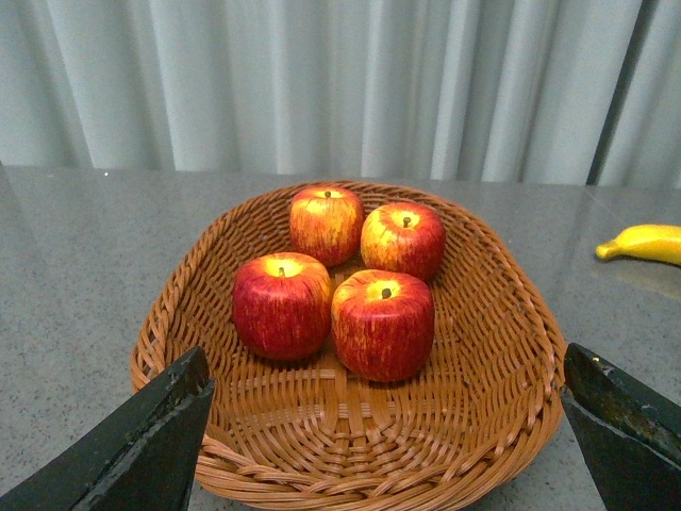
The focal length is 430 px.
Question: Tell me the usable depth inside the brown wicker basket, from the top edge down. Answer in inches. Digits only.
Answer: 2.2

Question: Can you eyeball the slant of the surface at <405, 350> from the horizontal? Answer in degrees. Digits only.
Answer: 87

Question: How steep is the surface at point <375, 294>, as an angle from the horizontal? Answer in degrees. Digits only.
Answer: 3

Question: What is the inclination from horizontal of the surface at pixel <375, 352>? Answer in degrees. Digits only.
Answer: 86

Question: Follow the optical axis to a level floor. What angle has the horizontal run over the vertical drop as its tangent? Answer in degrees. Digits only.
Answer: 61

